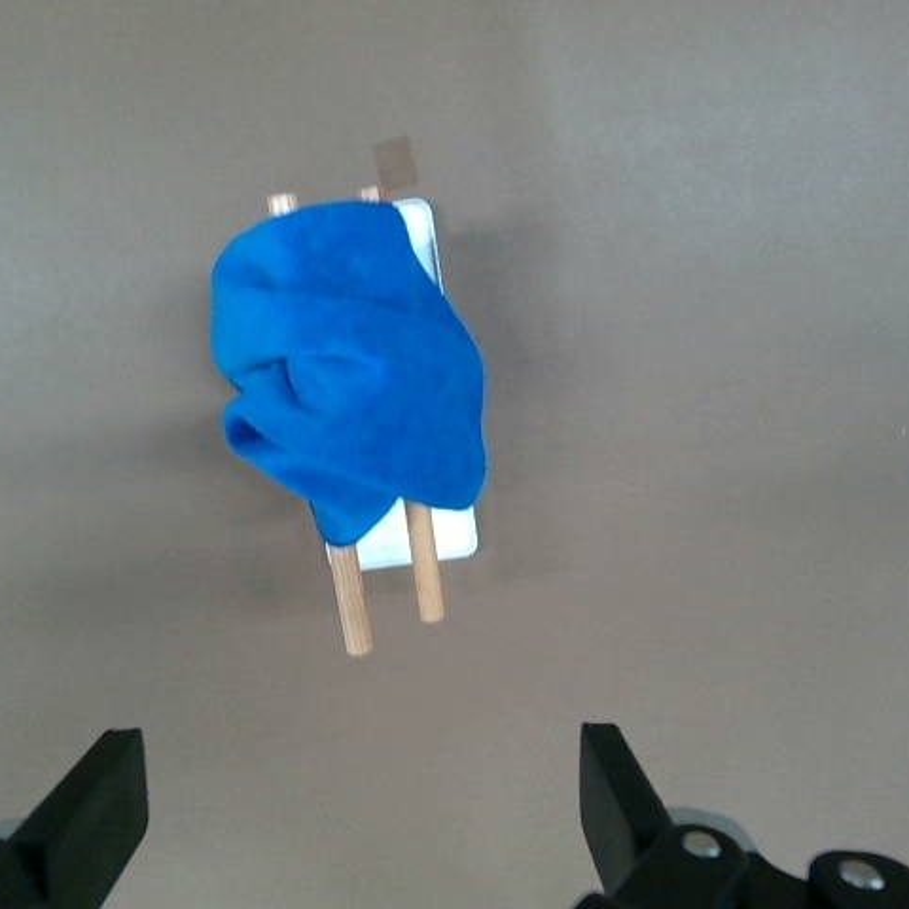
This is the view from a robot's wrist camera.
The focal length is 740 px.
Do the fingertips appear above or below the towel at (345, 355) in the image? The fingertips appear below the towel at (345, 355) in the image.
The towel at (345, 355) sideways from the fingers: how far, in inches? The lateral shift required before the jaws line up with the towel at (345, 355) is 0.8 in left.
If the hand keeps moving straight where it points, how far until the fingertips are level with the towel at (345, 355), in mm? Only counting the approach direction, the towel at (345, 355) is forward of the fingertip plane by 186 mm.
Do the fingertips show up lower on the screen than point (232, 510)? Yes.
